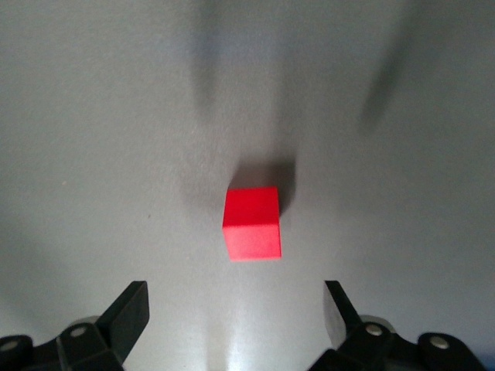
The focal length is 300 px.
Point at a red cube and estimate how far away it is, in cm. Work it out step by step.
Pixel: (251, 220)
Edge pixels: (249, 189), (253, 260)
Size in the image = sqrt((253 - 249)**2 + (260 - 189)**2) = 71 px
Physical size ~ 4.8 cm
Depth = focal length * physical size / size in the image = 300 * 4.8 / 71 = 20.3 cm
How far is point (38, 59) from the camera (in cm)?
15.6
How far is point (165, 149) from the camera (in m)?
0.192
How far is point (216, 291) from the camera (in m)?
0.312
